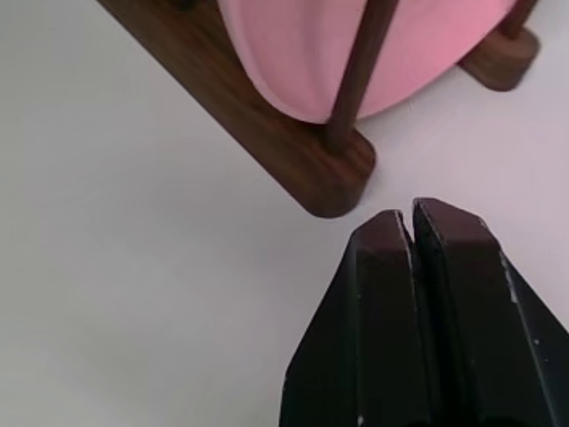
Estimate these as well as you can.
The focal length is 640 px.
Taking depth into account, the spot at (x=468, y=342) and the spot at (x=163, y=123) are 16.9 centimeters apart.
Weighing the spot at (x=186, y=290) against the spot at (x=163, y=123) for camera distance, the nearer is the spot at (x=186, y=290).
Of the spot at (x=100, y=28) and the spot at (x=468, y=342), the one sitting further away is the spot at (x=100, y=28).
